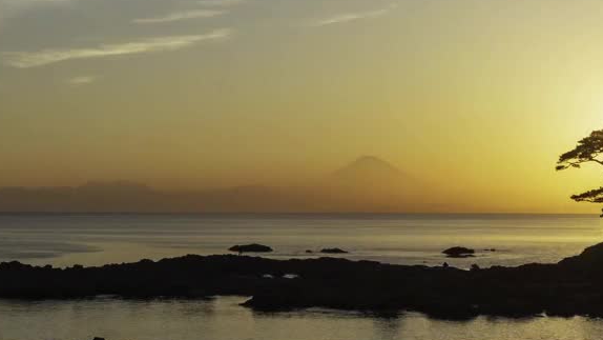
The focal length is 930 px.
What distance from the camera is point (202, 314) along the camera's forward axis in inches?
3078

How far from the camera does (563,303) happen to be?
79845mm

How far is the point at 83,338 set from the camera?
205ft

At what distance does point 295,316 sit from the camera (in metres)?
77.1

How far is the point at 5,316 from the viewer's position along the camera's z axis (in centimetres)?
7300

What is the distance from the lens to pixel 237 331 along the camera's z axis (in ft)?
220

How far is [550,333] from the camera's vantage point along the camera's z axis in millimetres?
66700

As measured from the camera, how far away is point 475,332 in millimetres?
68302

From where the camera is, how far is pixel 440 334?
67.2 meters
